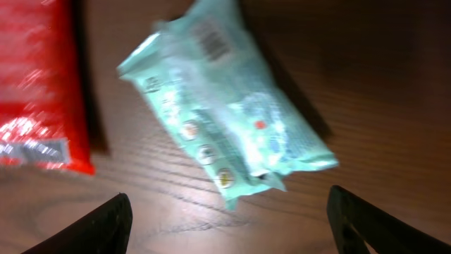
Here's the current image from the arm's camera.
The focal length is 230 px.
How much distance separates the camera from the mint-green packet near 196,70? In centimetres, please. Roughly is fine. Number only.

13

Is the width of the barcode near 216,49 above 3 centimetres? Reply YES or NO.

NO

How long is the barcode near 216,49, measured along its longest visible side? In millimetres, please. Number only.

24

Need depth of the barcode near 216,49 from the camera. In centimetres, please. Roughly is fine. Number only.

13

